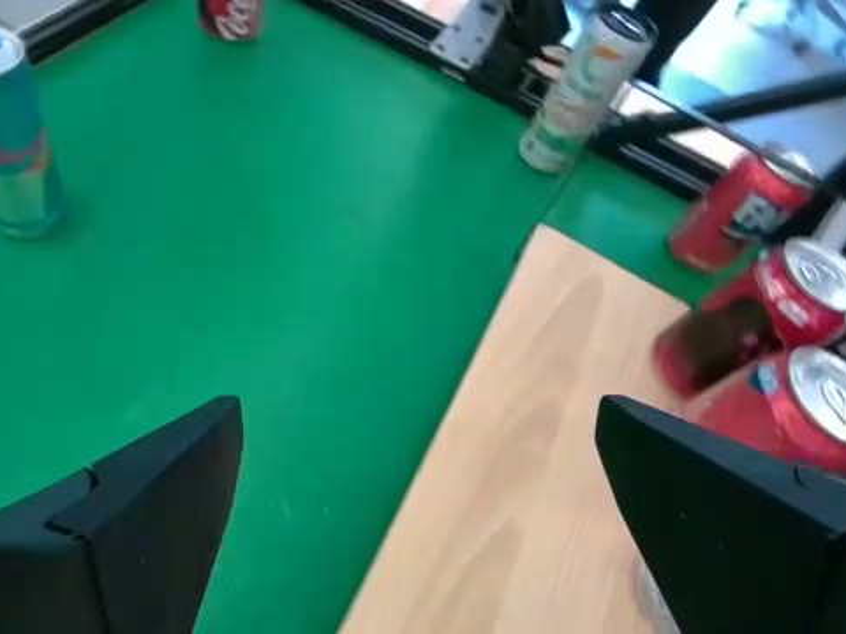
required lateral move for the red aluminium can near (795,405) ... right
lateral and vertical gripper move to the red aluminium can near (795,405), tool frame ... 20.0 centimeters right / 7.9 centimeters down
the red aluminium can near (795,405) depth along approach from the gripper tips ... 15.2 centimeters
